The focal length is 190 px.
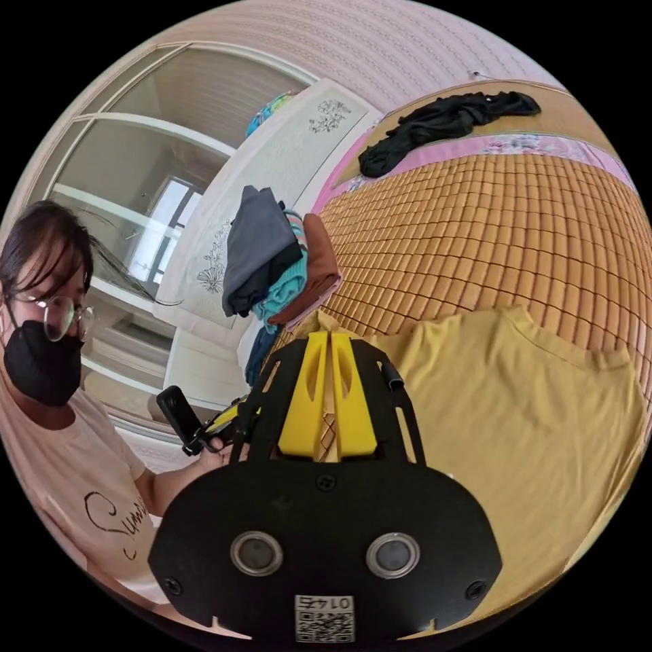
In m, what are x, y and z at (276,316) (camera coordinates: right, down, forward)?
(-0.145, -0.048, 0.523)

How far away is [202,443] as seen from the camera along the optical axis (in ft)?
0.682

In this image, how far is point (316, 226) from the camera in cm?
50.6

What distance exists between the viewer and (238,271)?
17.23 inches

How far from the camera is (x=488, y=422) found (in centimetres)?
15.6

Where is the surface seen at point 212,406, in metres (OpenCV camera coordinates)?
(-0.852, 0.537, 1.201)

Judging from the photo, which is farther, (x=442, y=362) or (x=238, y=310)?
(x=238, y=310)

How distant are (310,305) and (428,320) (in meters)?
0.329

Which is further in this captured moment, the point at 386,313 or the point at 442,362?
the point at 386,313

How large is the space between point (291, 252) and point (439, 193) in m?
0.362

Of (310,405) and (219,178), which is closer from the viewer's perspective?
(310,405)

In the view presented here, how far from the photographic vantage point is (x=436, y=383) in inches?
8.87

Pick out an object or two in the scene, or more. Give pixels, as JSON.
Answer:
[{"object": "brown short-sleeve shirt", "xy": [516, 407]}, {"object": "black garment", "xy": [441, 122]}, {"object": "bamboo mat", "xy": [509, 238]}, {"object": "white cabinet", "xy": [272, 163]}]

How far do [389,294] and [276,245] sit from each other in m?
0.265

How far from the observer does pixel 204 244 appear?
0.755 meters

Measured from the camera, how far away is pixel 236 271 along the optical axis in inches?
17.44

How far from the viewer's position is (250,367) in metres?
0.682

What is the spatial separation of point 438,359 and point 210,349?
120.1cm
